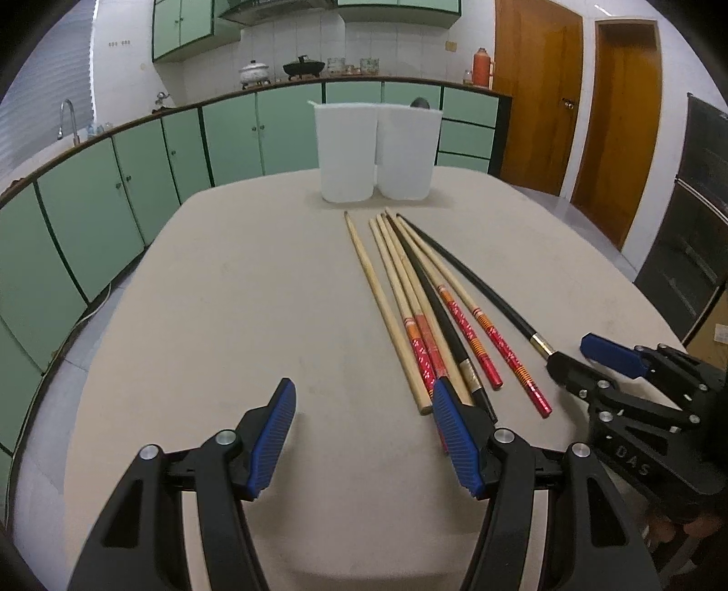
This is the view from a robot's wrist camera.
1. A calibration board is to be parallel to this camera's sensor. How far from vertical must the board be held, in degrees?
41°.
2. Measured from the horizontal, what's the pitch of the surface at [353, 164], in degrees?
86°.
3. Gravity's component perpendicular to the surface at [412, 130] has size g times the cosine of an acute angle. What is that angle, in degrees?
83°.
